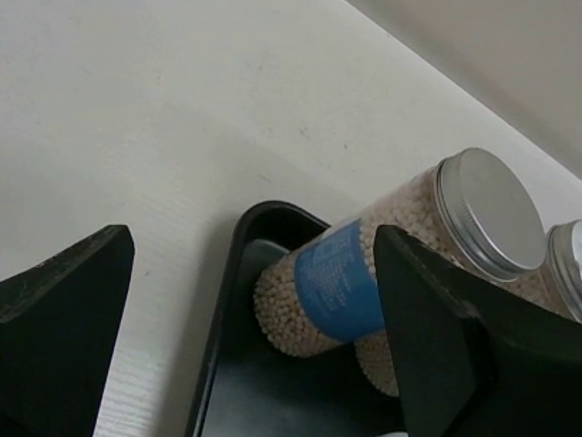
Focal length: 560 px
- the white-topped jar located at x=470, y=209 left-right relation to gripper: right
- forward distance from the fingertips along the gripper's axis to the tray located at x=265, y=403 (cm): 1.2
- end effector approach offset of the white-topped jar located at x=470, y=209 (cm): 4.6
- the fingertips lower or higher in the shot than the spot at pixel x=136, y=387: higher
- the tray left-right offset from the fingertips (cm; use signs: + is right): 0.3
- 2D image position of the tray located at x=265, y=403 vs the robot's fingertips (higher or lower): lower
